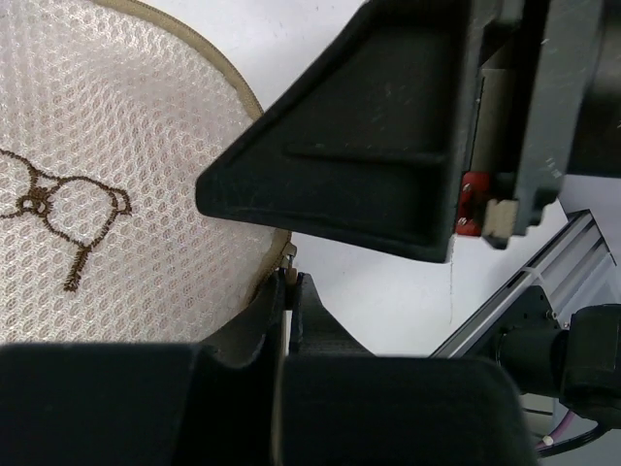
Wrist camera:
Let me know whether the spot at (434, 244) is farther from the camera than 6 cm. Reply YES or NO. YES
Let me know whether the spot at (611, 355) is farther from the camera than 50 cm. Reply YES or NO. NO
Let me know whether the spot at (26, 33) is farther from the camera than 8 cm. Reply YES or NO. YES
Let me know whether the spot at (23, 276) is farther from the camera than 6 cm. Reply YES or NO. YES
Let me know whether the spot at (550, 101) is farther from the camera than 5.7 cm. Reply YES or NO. YES
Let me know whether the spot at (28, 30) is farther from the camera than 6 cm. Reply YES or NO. YES
